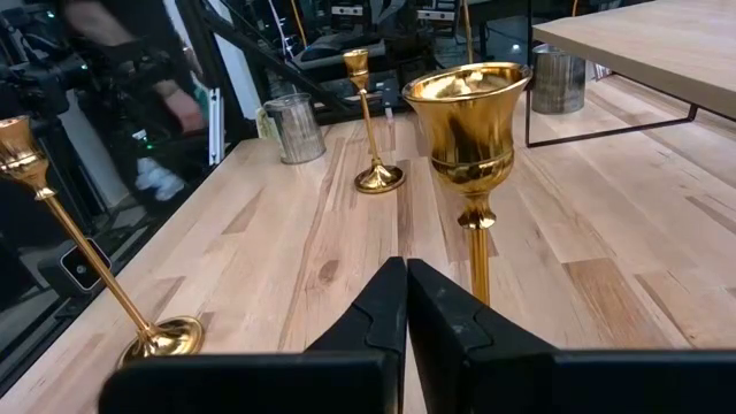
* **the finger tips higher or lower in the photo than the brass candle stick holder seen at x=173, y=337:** Higher
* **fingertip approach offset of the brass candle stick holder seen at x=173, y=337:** 0.147m
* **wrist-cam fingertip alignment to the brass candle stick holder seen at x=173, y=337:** Left by 0.174m / down by 0.147m
